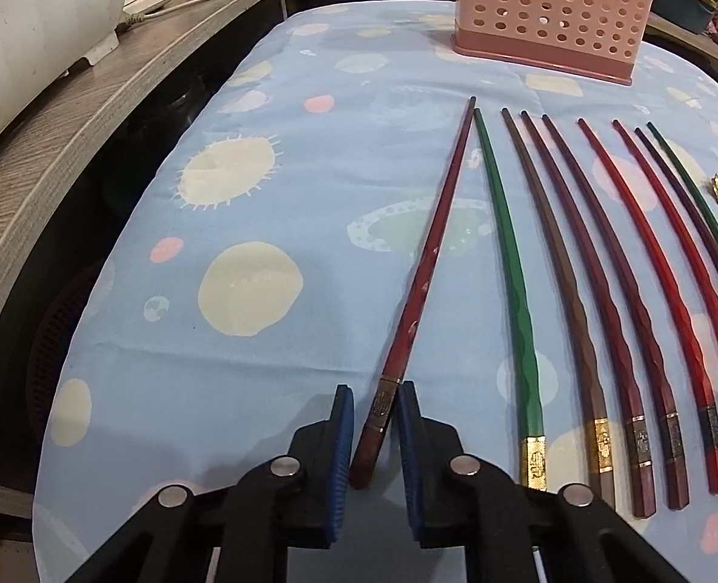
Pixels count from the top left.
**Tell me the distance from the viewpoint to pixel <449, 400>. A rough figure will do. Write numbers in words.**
Five inches.

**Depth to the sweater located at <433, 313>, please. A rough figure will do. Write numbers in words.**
Not in view.

